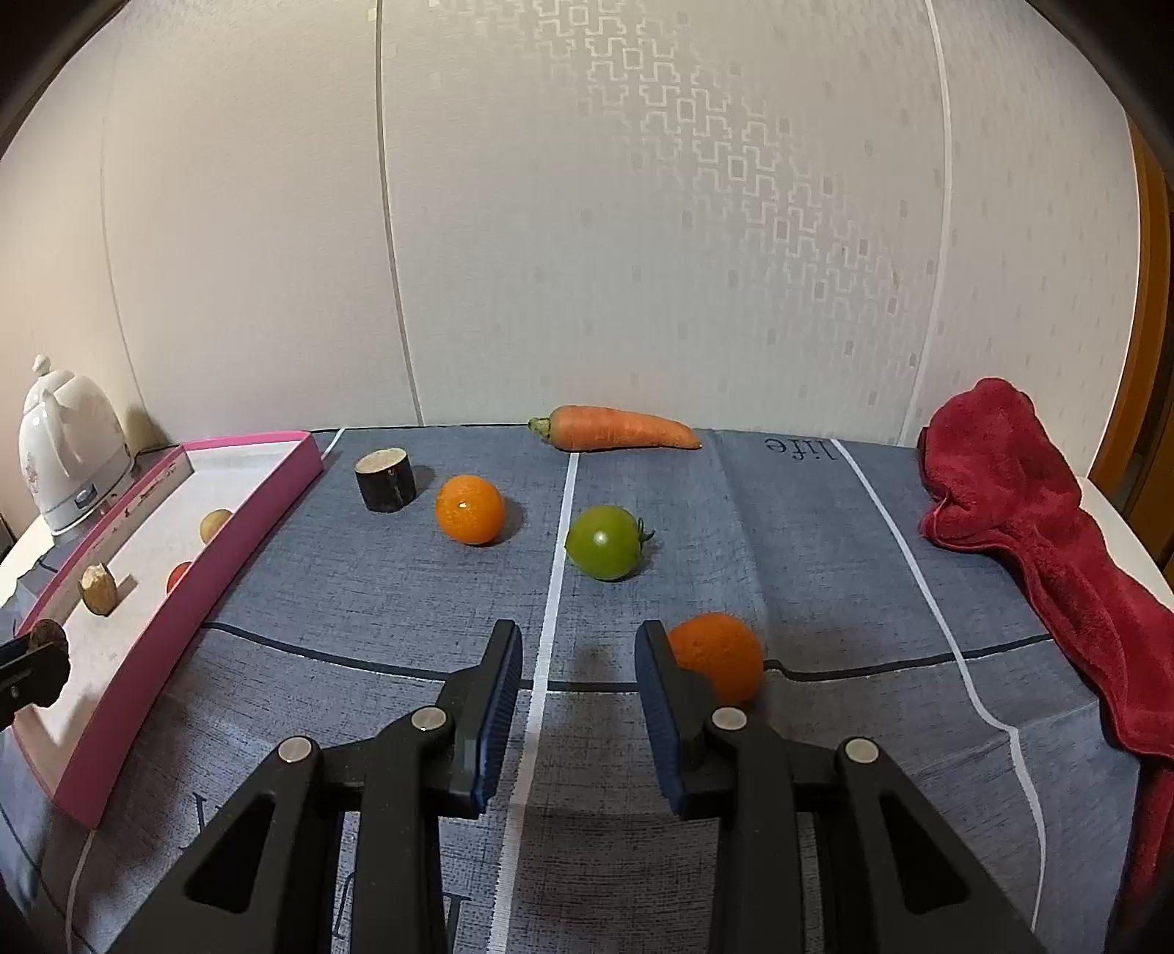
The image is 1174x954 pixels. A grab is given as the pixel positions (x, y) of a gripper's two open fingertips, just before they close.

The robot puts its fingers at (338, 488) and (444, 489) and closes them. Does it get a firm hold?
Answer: Yes

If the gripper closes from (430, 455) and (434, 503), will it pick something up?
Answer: No

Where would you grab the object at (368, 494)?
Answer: [[347, 502], [429, 473]]

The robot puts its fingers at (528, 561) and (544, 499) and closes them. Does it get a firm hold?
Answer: No

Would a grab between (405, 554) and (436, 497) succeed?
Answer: No

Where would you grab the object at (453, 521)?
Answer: [[401, 521], [553, 528]]

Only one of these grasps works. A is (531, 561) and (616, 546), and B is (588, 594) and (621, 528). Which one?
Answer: B

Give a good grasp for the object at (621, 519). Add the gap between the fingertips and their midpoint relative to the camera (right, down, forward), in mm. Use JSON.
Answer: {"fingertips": [[555, 608], [657, 517]], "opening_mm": 76, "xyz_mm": [15, 21, 204]}

